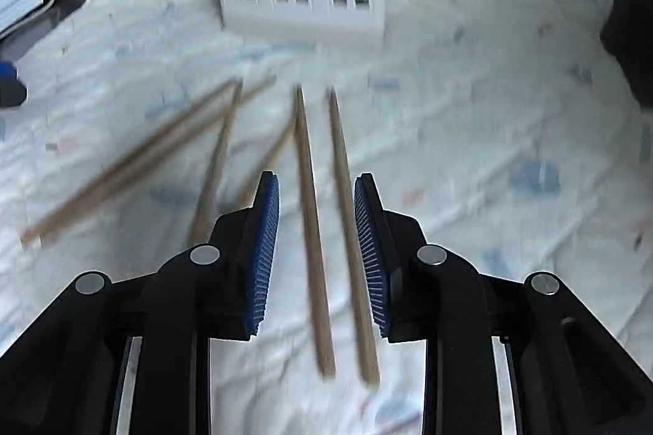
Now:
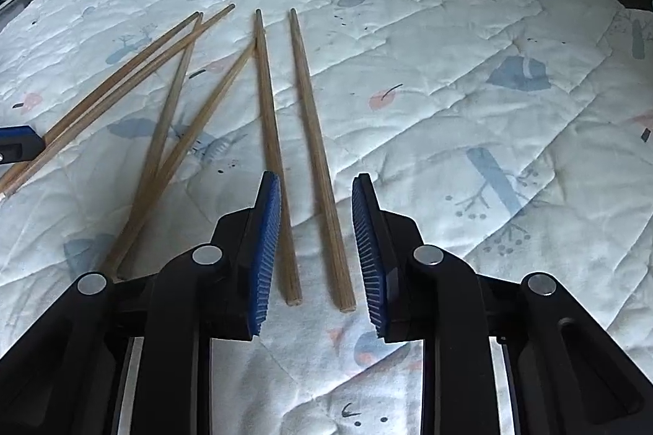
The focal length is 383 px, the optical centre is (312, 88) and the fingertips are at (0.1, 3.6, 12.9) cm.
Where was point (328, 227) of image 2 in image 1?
[361, 316]
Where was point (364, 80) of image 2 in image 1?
[397, 175]
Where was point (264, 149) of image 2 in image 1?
[306, 237]
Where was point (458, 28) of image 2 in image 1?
[484, 126]
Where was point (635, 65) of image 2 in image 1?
[639, 170]
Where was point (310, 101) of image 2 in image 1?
[348, 191]
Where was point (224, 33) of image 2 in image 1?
[265, 107]
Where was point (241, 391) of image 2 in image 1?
out of view
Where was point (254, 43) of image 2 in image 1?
[295, 122]
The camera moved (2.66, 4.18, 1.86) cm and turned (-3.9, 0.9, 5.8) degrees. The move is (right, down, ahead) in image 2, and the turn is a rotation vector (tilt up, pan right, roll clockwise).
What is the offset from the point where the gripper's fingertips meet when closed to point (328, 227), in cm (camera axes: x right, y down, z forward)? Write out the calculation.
In image 1: (361, 316)
Lens distortion: too large to triangulate
Depth ~ 16.4 cm
Right of the camera ~ 0.7 cm
Down from the camera ~ 6.2 cm
From the fingertips = (right, down, depth) - fingertips = (0.7, 6.2, 16.4) - (0.1, 3.6, 12.9) = (0.6, 2.6, 3.5) cm
Is that point where the fingertips would close? no
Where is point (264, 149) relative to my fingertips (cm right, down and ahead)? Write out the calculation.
In image 1: (306, 237)
Lens distortion: too large to triangulate
Depth ~ 20.5 cm
Right of the camera = (x - centre x) * depth / focal length = (264 - 312) * 20.5 / 383 = -2.6 cm
Down from the camera = (y - centre y) * depth / focal length = (149 - 88) * 20.5 / 383 = 3.3 cm
From the fingertips = (right, down, depth) - fingertips = (-2.6, 3.3, 20.5) - (0.1, 3.6, 12.9) = (-2.7, -0.3, 7.6) cm
Is that point where the fingertips would close? no
